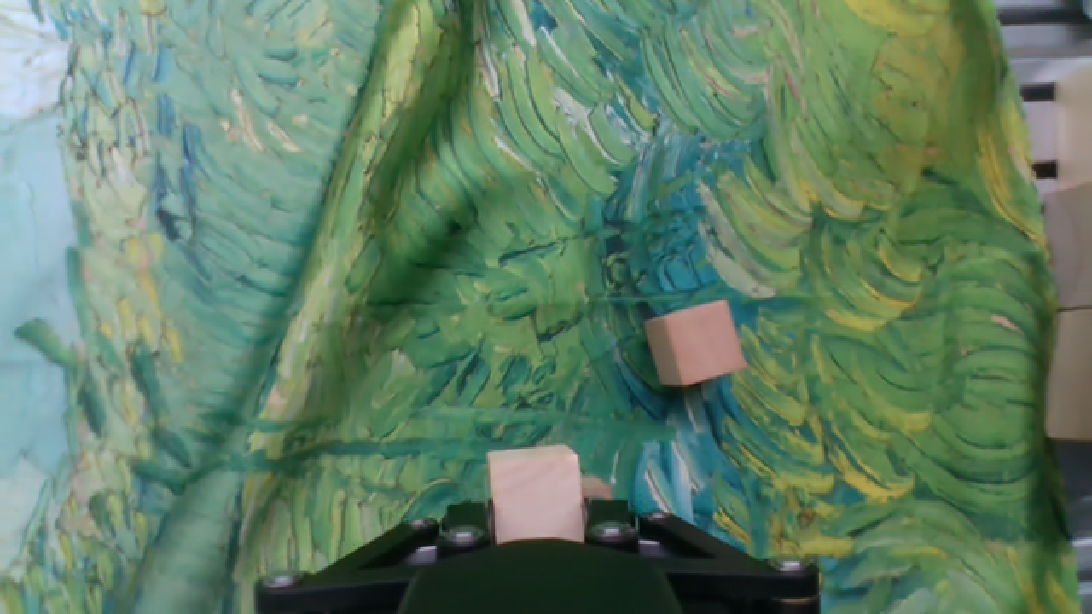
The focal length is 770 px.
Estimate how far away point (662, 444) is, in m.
0.35
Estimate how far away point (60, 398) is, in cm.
30.8
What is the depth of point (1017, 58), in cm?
39.6
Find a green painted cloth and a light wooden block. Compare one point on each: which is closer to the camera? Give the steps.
Green painted cloth: pixel (406, 190), depth ≈ 32.7 cm
Light wooden block: pixel (1067, 382), depth ≈ 36.7 cm
Depths: 32.7 < 36.7
Answer: green painted cloth
